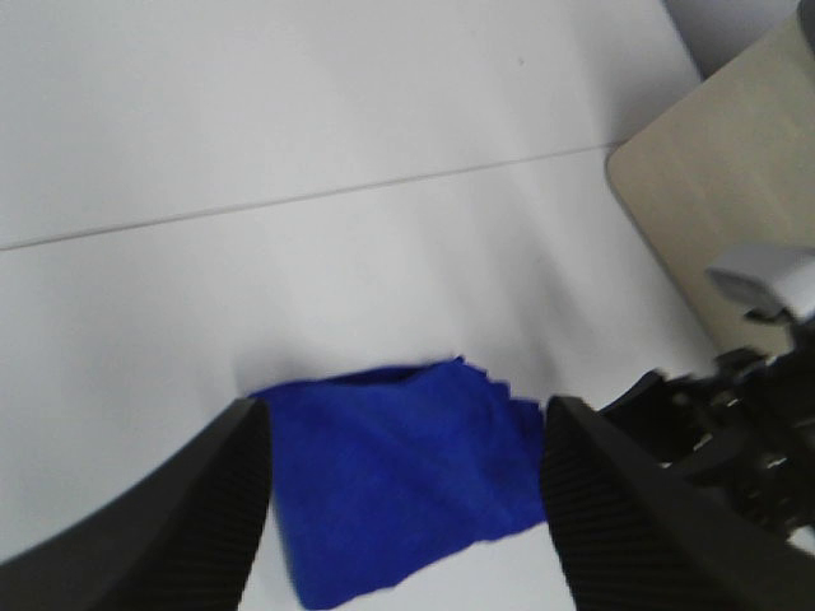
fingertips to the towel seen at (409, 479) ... 23.6 cm.
